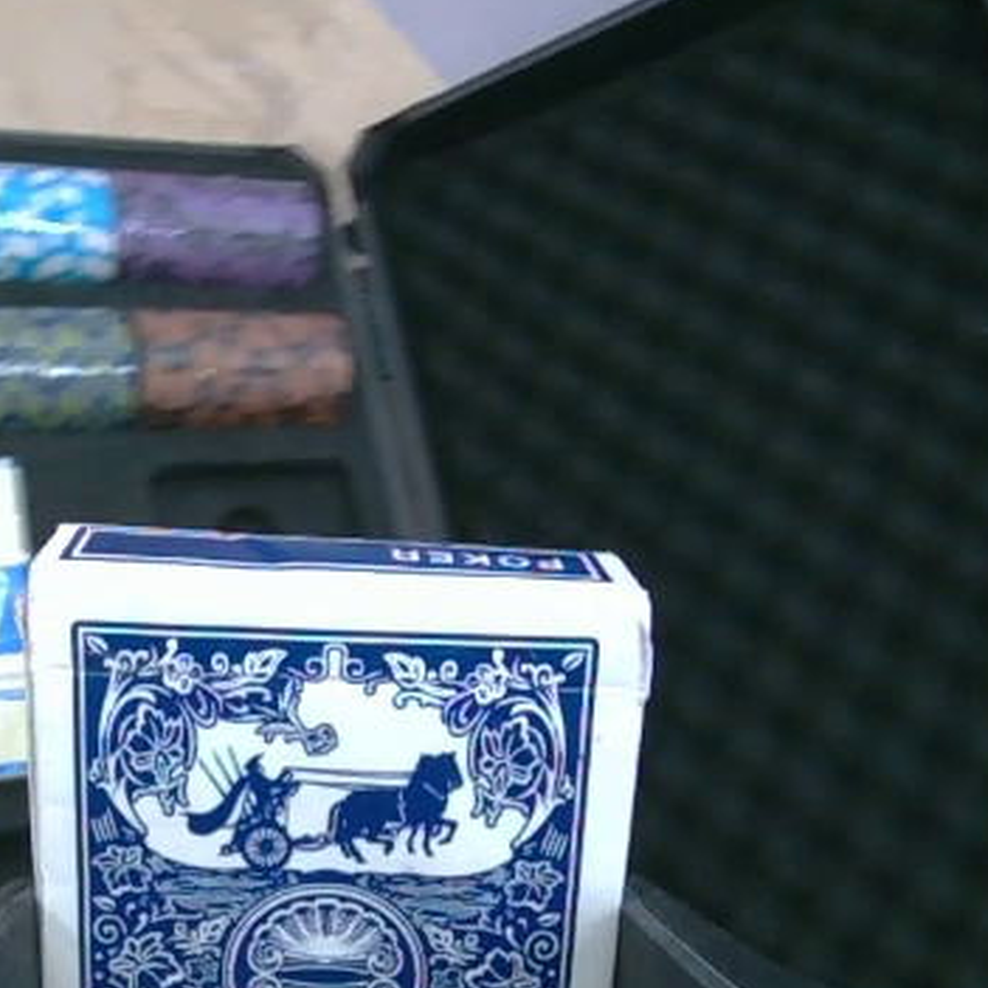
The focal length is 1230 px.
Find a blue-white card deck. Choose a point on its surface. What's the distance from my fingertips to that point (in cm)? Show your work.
Where the fingertips would meet: pixel (331, 888), depth ≈ 14.6 cm
Blue-white card deck: pixel (333, 761), depth ≈ 12.7 cm
Ahead = object depth − fingertip depth = 12.7 − 14.6 = -1.9 cm
Right of the fingertips ≈ 0.0 cm
Down from the fingertips ≈ -1.8 cm
Total distance = √(ahead² + right² + down²) = √((-1.9)² + 0.0² + (-1.8)²) = 2.6 cm
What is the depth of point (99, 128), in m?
0.472
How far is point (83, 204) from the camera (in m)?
0.377
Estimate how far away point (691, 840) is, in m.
0.366
